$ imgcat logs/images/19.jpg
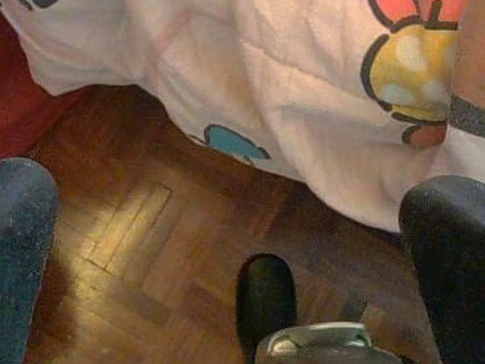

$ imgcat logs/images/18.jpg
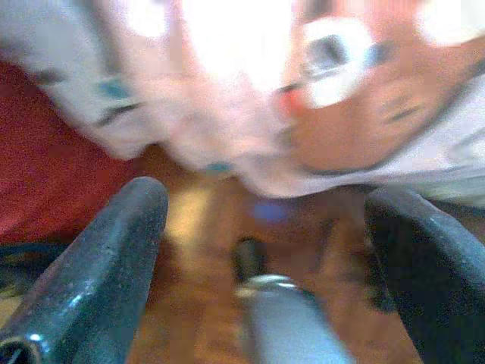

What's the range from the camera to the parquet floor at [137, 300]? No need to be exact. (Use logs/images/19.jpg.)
roughly 65 centimetres
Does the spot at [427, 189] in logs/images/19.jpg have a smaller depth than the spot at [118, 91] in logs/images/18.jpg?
yes
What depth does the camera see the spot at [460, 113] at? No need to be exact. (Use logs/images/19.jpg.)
roughly 22 centimetres
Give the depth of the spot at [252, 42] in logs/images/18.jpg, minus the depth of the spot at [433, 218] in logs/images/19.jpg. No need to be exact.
12 centimetres
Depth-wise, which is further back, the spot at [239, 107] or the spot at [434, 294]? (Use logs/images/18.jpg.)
the spot at [239, 107]
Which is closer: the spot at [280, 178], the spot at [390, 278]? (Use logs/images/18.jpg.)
the spot at [390, 278]
